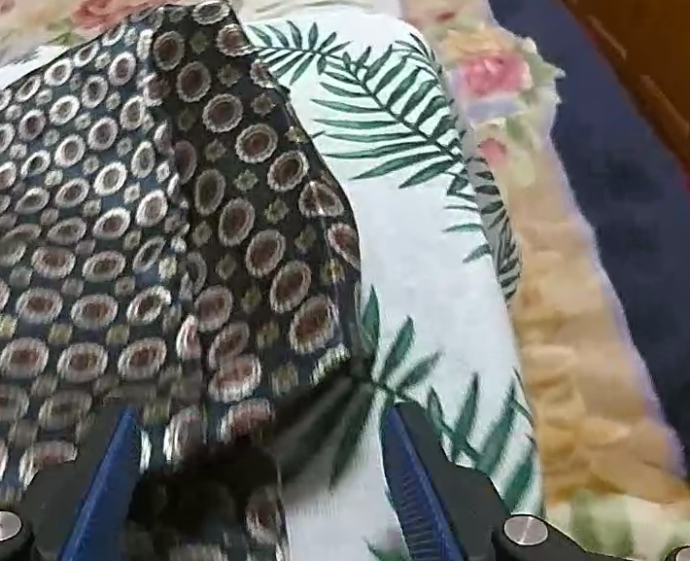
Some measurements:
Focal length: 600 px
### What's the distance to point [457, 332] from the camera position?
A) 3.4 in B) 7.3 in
B

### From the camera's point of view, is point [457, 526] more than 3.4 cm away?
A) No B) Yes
B

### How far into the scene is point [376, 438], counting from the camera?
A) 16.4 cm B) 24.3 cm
A

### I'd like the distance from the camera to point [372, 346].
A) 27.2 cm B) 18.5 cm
B

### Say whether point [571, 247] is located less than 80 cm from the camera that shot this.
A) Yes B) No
A

